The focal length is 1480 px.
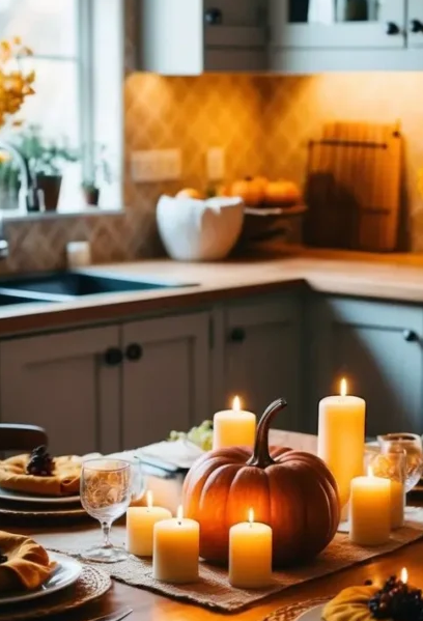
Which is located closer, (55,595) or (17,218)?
(55,595)

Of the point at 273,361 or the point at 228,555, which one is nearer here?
the point at 228,555

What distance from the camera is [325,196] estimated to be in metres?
4.99

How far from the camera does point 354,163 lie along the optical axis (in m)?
4.93

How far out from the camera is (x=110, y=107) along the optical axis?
4.67 m

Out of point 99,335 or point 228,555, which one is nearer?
point 228,555

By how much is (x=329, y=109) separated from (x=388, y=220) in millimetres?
462

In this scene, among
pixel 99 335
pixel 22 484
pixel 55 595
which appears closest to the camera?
pixel 55 595

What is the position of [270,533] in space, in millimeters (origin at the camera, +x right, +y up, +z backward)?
(77, -291, -1952)

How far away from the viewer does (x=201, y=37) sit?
4521 millimetres

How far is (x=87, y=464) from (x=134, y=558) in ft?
0.55

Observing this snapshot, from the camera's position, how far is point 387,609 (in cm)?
171

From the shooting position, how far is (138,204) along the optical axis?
15.6ft

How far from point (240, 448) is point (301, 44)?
2685 mm

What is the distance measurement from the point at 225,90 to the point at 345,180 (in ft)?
1.69

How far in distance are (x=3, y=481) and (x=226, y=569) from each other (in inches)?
17.9

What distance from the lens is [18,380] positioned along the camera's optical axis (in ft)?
11.9

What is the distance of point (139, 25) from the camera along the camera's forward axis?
4696mm

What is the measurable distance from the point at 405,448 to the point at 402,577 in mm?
487

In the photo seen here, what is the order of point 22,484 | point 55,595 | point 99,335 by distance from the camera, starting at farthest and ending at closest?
point 99,335
point 22,484
point 55,595

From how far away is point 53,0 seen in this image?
181 inches

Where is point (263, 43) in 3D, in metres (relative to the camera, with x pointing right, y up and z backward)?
(0.17, 0.86, -4.72)

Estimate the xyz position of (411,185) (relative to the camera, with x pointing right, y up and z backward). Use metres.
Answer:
(0.65, 0.41, -4.83)
